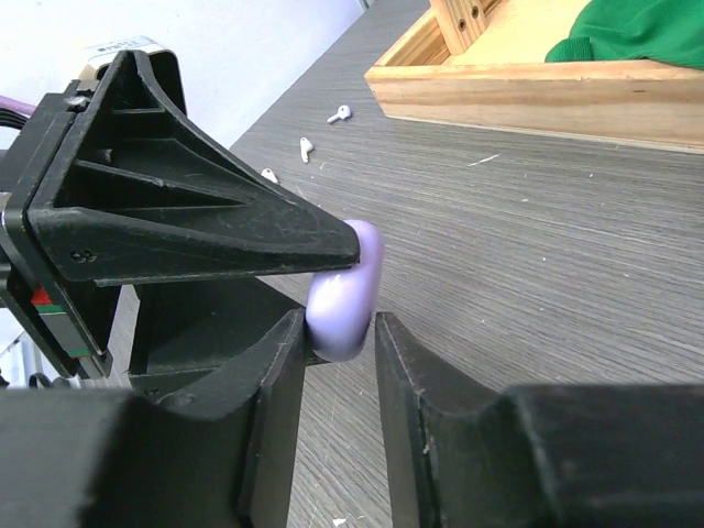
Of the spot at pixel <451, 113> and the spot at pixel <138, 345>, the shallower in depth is the spot at pixel <138, 345>.
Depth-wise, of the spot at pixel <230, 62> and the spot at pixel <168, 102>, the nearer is the spot at pixel <168, 102>.
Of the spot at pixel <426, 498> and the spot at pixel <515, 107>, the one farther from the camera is the spot at pixel <515, 107>.
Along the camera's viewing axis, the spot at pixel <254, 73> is 685 mm out.
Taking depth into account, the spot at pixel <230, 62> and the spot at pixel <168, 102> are 589 mm apart.
